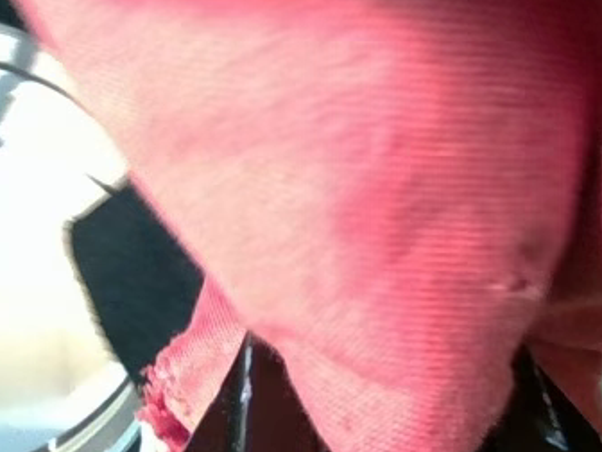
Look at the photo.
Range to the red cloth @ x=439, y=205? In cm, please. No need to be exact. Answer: 7 cm.
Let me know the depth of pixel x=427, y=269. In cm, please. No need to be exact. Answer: 7 cm.
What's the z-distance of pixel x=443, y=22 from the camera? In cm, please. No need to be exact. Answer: 7 cm.
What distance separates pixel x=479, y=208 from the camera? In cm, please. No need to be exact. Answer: 7 cm.
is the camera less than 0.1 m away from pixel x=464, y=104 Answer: Yes.
